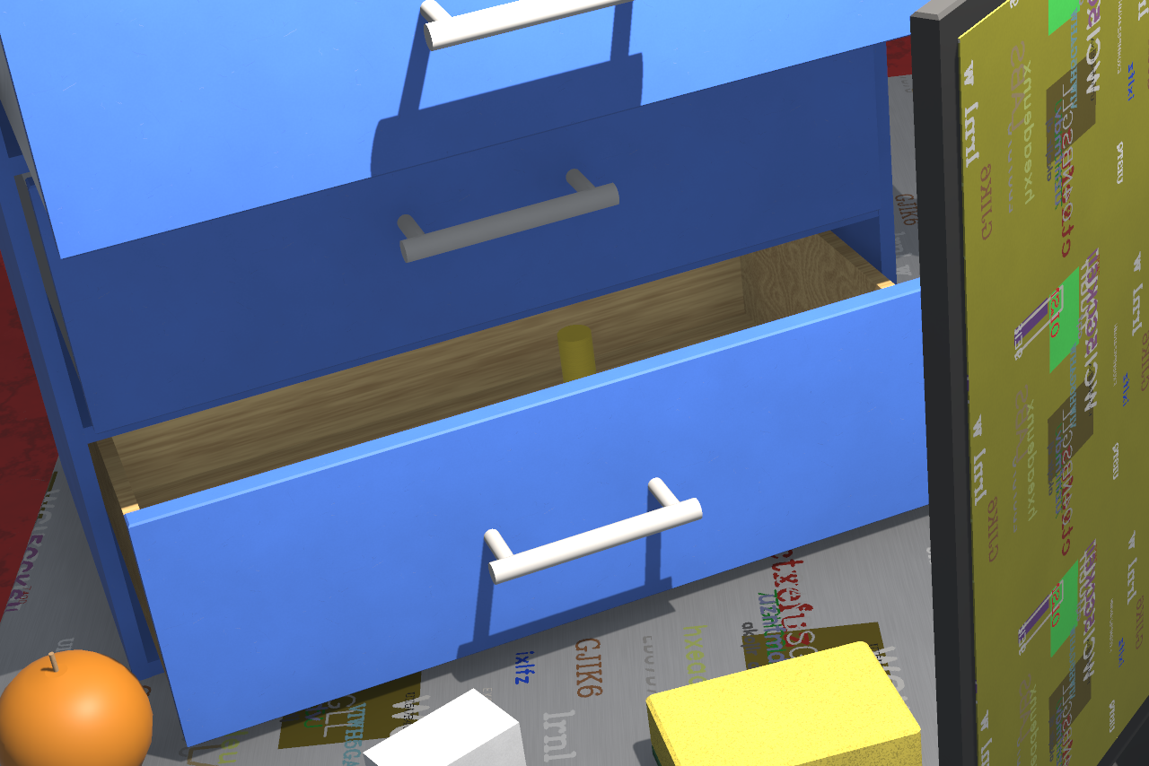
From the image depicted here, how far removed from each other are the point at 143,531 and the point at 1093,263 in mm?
500

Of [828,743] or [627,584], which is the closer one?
[828,743]

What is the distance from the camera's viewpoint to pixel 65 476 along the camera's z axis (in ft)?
4.208

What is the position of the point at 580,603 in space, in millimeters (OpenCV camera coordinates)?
(3, 111, 1080)

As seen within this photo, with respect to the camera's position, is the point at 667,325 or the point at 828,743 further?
the point at 667,325

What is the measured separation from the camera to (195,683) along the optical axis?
40.07 inches

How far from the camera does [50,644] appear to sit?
113.7 centimetres

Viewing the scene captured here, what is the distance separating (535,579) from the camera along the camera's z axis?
1.063 m

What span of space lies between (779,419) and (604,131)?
0.554 feet

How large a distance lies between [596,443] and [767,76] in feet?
0.661

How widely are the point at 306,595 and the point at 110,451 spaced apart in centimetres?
13.6

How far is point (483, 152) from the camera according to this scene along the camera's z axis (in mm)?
1024

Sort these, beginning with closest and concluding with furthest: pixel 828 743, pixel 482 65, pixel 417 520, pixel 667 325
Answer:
1. pixel 482 65
2. pixel 828 743
3. pixel 417 520
4. pixel 667 325

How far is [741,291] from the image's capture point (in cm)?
132.6

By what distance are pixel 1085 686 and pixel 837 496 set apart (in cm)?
41.1

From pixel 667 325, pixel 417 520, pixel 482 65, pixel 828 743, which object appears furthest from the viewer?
pixel 667 325

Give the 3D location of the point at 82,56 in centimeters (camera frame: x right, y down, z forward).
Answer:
(-18.8, -12.5, 82.0)

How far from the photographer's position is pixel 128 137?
2.759 ft

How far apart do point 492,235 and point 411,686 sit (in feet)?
0.769

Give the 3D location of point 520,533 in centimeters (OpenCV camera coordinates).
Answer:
(-2.7, 7.3, 104.7)

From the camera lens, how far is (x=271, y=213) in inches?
39.29

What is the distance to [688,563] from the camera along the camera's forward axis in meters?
1.094
